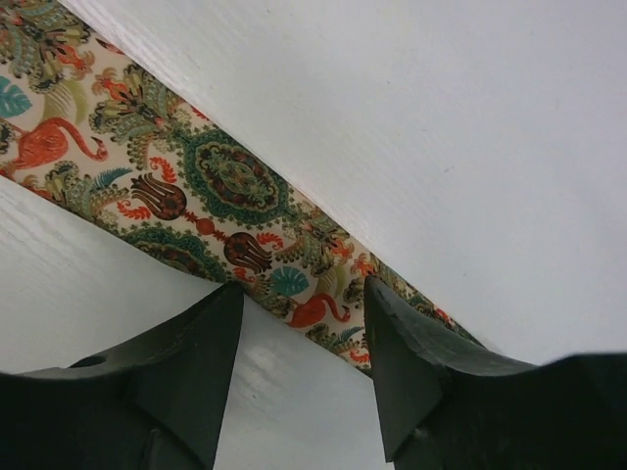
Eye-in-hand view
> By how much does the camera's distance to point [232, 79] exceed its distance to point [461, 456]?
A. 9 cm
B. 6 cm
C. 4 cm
A
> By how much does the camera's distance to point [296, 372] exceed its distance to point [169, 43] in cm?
3 cm
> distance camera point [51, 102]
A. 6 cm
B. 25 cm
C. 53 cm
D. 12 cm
D
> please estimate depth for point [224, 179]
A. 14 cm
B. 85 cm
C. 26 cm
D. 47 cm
A
